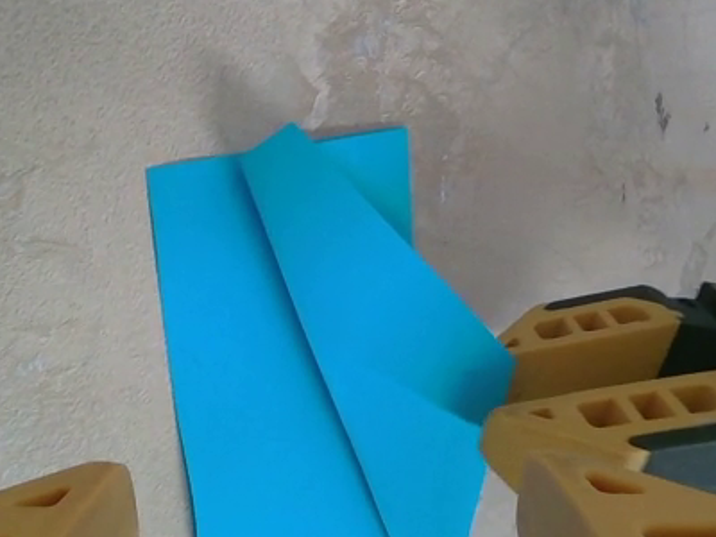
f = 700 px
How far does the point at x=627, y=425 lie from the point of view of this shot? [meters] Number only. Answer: 0.175
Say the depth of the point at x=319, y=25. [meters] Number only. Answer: 0.188
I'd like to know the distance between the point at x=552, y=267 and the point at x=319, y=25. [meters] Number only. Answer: 0.182
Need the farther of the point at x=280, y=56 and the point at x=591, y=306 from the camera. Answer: point at x=591, y=306
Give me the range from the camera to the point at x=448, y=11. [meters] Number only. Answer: 0.235
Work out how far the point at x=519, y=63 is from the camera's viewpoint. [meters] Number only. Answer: 0.280
